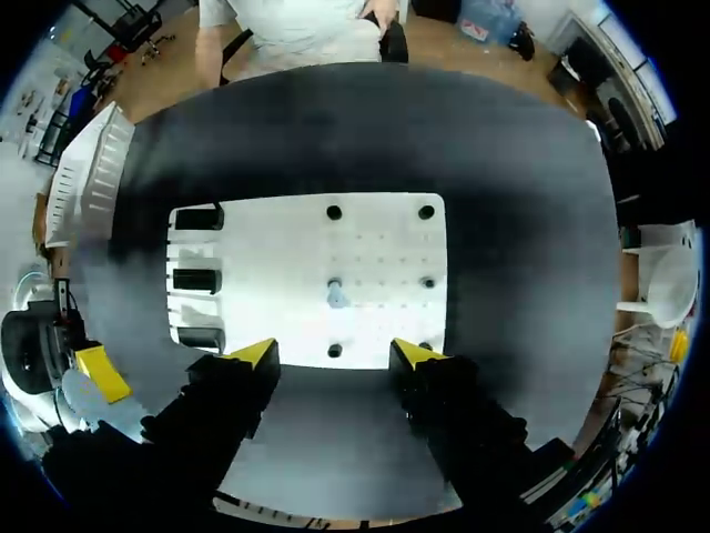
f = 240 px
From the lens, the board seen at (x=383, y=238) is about 201 millimetres away.
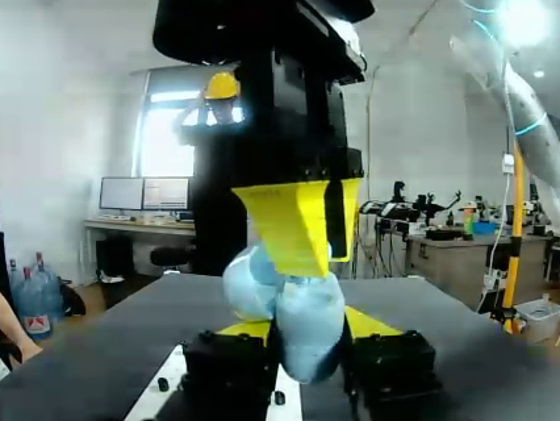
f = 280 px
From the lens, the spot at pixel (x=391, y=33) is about 2083 millimetres away.
